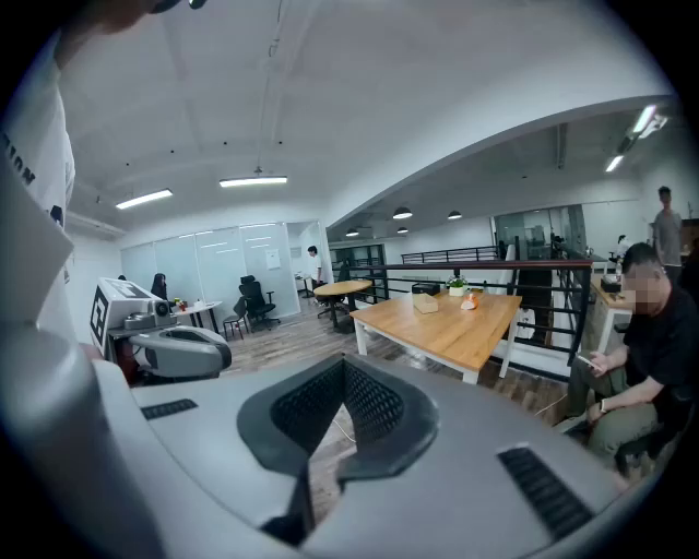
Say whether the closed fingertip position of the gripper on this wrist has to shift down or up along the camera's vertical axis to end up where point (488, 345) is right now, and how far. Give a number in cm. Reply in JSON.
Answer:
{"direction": "down", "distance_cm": 26.4}

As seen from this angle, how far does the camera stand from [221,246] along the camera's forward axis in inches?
131.07

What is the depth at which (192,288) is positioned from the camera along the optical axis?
9.914 ft

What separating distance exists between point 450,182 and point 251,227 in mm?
6437

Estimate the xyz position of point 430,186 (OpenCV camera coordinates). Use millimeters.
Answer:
(3052, -3208, 5094)

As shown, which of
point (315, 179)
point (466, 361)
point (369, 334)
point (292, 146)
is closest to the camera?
point (466, 361)

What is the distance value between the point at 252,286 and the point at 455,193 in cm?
775.3

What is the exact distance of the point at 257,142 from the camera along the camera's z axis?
251.1 centimetres

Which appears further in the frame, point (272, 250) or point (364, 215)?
point (364, 215)

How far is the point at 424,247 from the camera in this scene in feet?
26.35

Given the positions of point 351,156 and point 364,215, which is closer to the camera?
point 351,156

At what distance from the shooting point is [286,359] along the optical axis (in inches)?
81.90

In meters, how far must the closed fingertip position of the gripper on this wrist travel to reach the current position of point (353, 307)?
2.59

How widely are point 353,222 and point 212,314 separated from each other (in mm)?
6196

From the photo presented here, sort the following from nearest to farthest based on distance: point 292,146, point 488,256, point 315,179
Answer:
point 292,146 → point 315,179 → point 488,256

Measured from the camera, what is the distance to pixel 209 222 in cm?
313.2

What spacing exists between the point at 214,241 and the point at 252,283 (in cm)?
136.9

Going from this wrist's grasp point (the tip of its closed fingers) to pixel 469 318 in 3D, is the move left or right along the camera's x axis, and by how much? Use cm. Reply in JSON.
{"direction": "right", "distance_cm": 77.6}

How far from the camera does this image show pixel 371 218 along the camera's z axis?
296.95 inches

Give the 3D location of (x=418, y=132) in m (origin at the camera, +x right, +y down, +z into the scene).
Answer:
(0.937, -1.829, 1.611)

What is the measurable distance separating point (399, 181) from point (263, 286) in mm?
3639

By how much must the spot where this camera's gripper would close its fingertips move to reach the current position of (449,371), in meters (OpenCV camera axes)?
(1.073, 0.931, 1.283)

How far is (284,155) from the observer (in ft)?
10.16

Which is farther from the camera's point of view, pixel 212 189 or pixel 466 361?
pixel 212 189

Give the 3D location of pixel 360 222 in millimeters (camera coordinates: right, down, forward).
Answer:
(710, -2447, 7295)

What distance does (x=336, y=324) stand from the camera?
2924 millimetres

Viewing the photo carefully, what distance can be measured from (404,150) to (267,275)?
3812 millimetres
